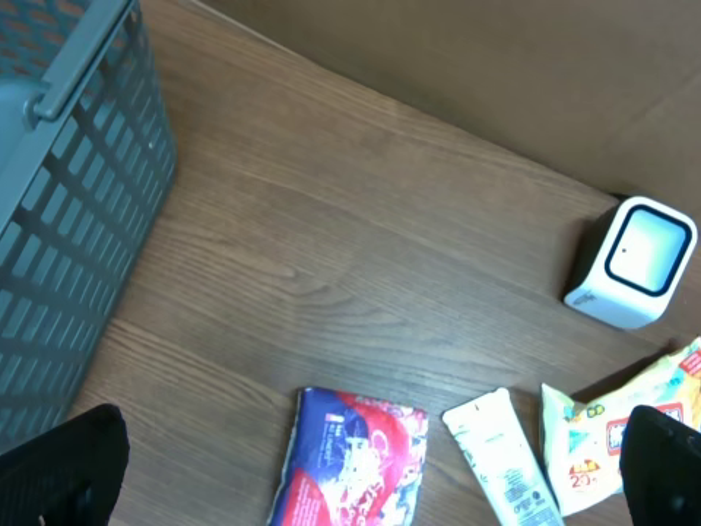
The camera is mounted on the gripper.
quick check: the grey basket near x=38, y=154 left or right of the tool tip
left
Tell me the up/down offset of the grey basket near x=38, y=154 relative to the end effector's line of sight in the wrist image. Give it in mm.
up: 15
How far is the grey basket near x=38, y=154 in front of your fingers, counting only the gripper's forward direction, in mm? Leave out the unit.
179
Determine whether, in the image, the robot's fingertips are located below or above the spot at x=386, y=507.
above
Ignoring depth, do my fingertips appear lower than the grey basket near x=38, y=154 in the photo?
yes
